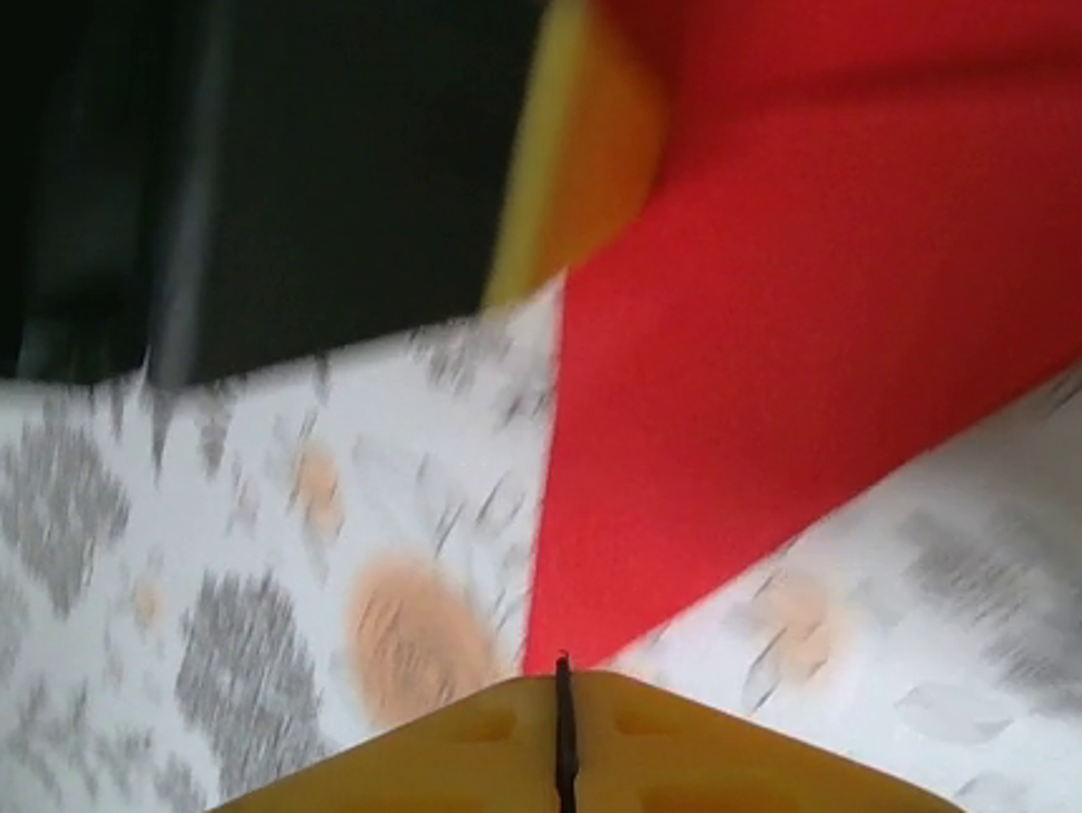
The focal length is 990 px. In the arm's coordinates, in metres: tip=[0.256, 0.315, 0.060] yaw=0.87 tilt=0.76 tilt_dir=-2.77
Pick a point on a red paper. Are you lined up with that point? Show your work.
Red paper: pixel (990, 11)
Going straight down, the gripper lands at: (794, 581)
Error right in the image ≈ 0.024 m
Error up in the image ≈ 0.070 m
Image right, in the arm's axes = (cos(yaw), sin(yaw)) = (cos(0.87), sin(0.87)) = (0.645, 0.764)
Image up, in the arm's axes = (-sin(yaw), cos(yaw)) = (-0.764, 0.645)
Move = error right * image right + error up * image up = 0.024 * (0.645, 0.764) + 0.070 * (-0.764, 0.645) = (-0.038, 0.063) m
Goal = tip + move = (0.256, 0.315) + (-0.038, 0.063) = (0.218, 0.378) m
Distance to move = sqrt((-0.038)^2 + 0.063^2) = 0.074 m
Lined up (within 0.02 m)? 0.074 >= 0.02, so no
